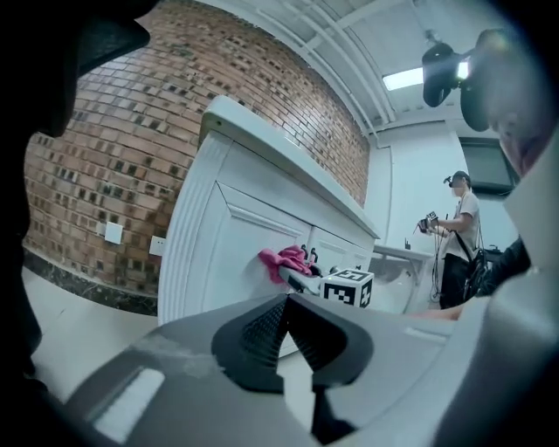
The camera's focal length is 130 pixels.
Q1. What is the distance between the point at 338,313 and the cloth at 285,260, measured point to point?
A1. 21.7 cm

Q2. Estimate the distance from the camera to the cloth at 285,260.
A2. 28.2 cm

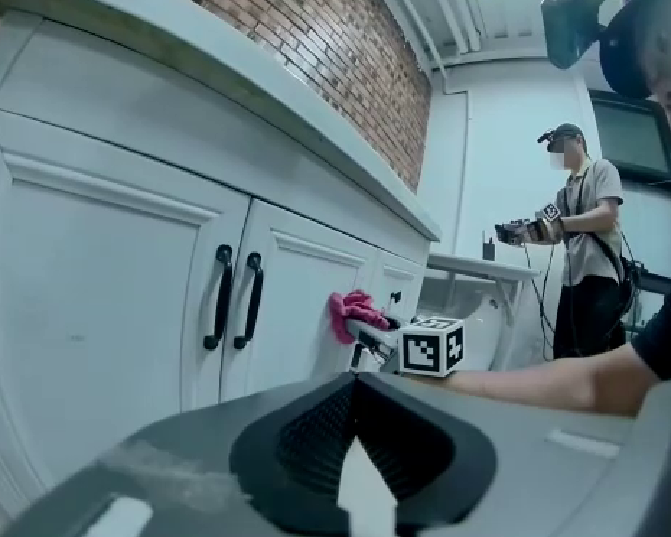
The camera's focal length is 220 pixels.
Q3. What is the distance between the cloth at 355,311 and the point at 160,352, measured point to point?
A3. 29.1 cm

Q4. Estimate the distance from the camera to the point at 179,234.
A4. 19.7 cm

